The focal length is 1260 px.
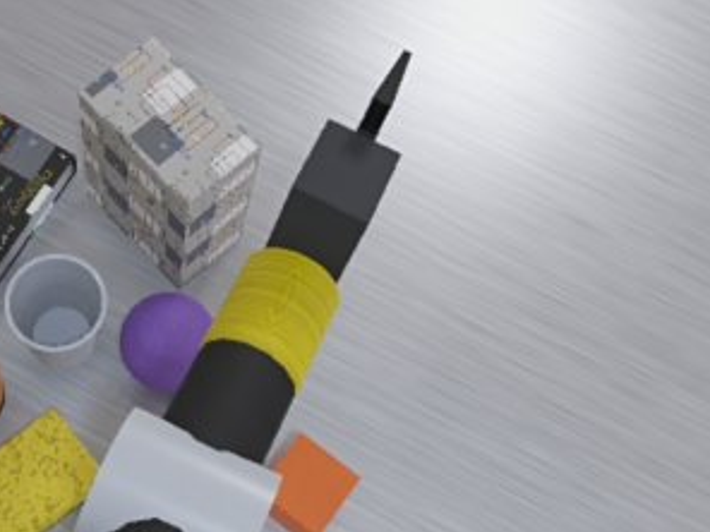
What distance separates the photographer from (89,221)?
2.957 ft

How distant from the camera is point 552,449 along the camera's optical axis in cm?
90.4

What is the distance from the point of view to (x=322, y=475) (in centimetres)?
82.2

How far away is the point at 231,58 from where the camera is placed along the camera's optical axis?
96.3 centimetres

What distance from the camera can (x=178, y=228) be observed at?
0.79 metres

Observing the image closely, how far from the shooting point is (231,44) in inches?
38.06

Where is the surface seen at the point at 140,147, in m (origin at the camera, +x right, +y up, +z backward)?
(-0.129, 0.071, -0.750)

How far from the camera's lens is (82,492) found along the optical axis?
0.81m

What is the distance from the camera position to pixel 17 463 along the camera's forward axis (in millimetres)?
808

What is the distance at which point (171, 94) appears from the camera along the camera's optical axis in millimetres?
765
